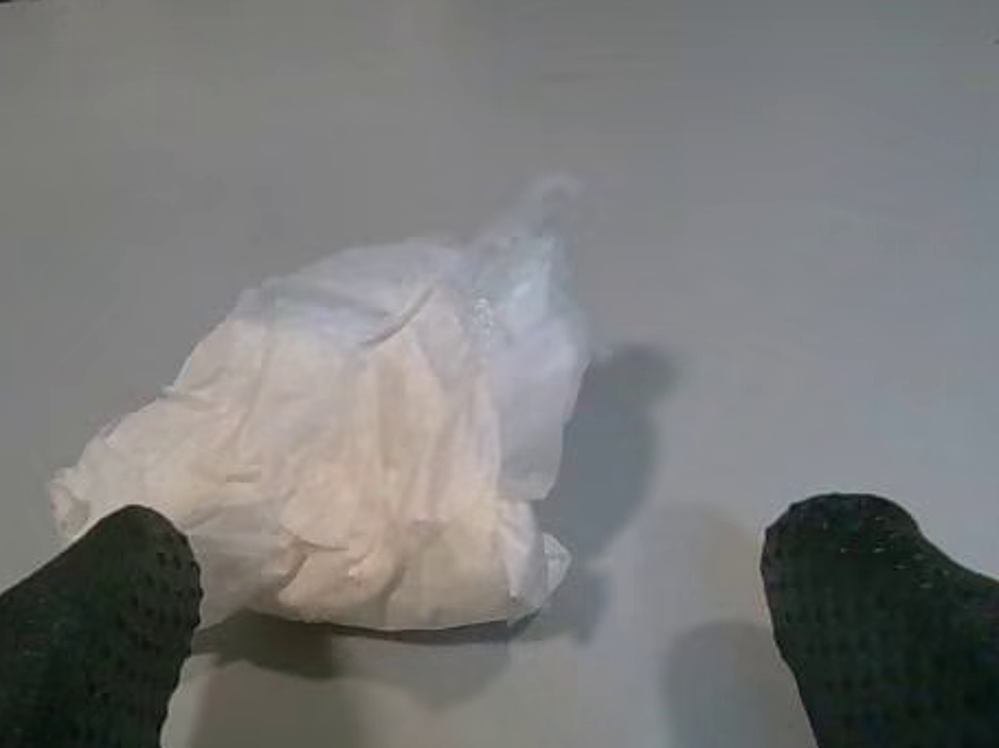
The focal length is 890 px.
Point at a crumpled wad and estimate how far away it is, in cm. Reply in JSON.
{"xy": [356, 459], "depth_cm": 10.8}
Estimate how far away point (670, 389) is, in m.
0.161
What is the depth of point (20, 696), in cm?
6.4
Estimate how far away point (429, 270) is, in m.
0.122
